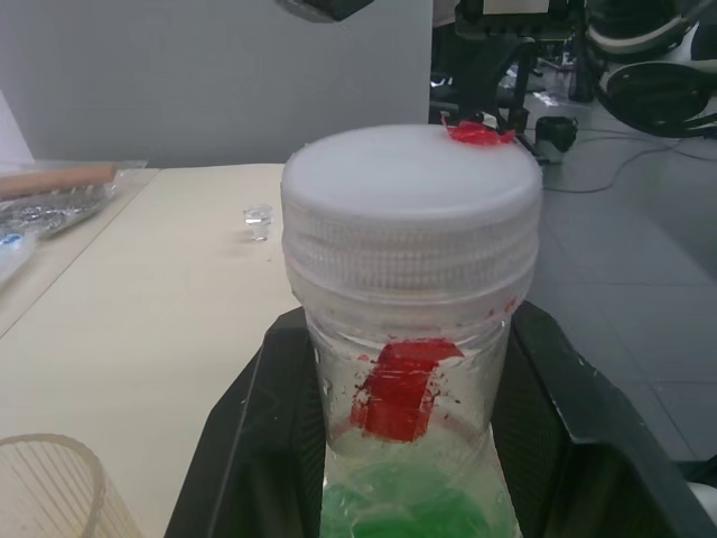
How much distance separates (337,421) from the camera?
0.072 meters

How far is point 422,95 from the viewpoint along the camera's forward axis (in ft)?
1.987

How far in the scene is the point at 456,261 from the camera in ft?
0.176

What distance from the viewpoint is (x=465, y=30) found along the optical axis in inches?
6.82

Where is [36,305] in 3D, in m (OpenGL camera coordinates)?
(-0.263, -0.030, -0.356)

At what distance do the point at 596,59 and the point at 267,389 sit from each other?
0.302 metres

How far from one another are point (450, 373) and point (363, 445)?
21mm

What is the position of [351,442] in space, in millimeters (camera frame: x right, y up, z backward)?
(-1, -29, -73)

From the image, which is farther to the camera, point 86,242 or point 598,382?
point 86,242

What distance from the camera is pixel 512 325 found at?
0.234ft

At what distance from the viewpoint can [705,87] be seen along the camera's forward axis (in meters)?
0.249

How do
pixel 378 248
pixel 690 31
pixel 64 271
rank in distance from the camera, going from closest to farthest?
pixel 378 248, pixel 690 31, pixel 64 271

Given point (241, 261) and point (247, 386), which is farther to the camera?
point (241, 261)

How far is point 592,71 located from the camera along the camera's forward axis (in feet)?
0.922

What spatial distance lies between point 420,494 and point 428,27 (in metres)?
0.594

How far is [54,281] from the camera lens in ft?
1.257

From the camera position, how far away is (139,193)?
54.3 cm

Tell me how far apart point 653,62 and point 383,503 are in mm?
290

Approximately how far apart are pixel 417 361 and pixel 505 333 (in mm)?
16

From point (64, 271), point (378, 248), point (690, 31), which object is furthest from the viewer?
point (64, 271)

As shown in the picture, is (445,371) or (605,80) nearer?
(445,371)

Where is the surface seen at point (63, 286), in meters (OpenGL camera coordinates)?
(-0.256, -0.015, -0.378)
